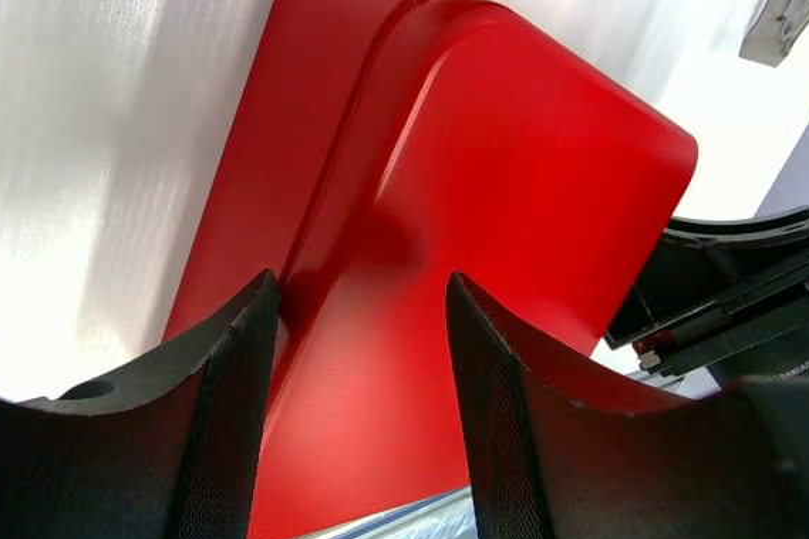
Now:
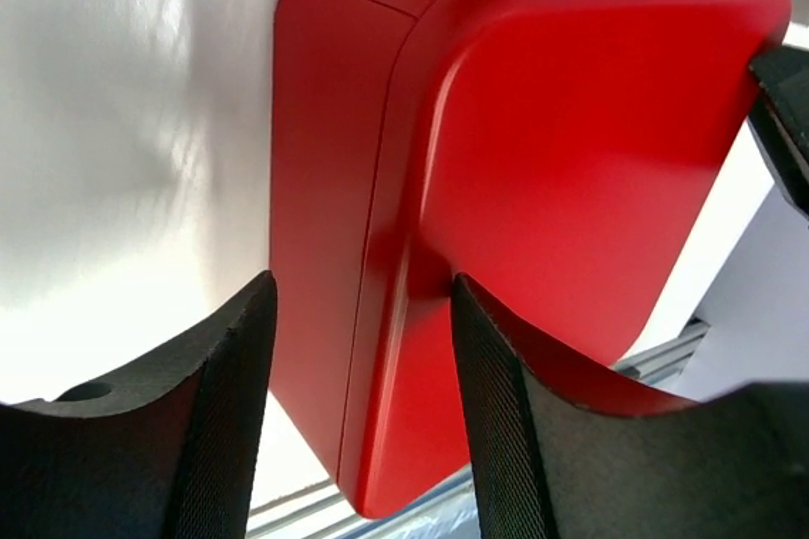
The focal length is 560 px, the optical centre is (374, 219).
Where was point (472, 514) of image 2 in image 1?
[475, 523]
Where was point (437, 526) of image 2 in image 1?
[442, 532]
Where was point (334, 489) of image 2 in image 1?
hidden
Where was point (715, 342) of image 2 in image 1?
hidden
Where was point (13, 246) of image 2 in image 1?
[126, 218]
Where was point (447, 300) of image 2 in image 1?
moved
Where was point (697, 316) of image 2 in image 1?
hidden
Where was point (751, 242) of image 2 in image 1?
hidden
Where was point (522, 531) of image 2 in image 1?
on the gripper
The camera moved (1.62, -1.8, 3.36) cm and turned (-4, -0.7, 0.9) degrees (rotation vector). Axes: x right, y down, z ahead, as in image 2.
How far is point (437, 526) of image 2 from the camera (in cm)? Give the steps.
Same point in image 1: (442, 532)
Lens distortion: small
Without the rotation = (442, 532) rotated by (4, 0.7, -0.9) degrees = (451, 482)
Disparity in y = 482 − 526 = -44 px
Pixels from centre = 482 − 219 = 263 px
Depth = (focal length × move down − pixels from centre × move ahead) ÷ disparity = (560 × (-1.8) − 263 × 3.36) ÷ (-44) = (-1008 − 883.68) ÷ (-44) = -1891.68 ÷ (-44) = 43.0 cm
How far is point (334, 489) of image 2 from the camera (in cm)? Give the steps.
Same point in image 1: hidden, so can't triangulate
Depth ≈ 30.9 cm
